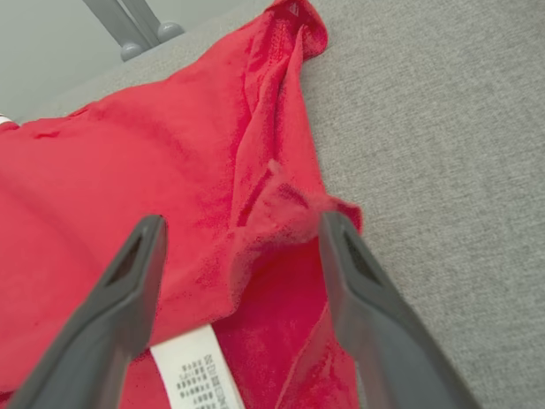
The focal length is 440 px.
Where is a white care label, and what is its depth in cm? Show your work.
Position in the image: (197, 382)
Edge pixels: (166, 395), (231, 373)
Apparent size = sqrt((231 - 166)^2 + (395 - 373)^2) = 69 px
Physical size ≈ 2.3 cm
Distance from the camera = focal length * physical size / apparent size = 440 * 2.3 / 69 = 14.7 cm
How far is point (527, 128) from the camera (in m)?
0.161
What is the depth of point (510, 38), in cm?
18.8
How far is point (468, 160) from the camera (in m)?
0.164
